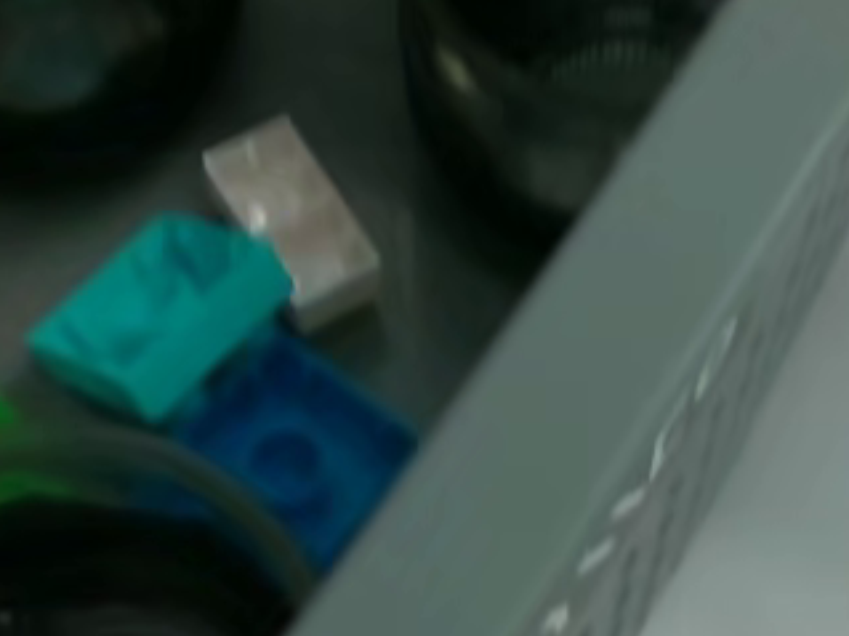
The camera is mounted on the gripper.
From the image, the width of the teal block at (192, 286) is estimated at 3.5 centimeters.
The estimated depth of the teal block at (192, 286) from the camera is 25.0 centimeters.
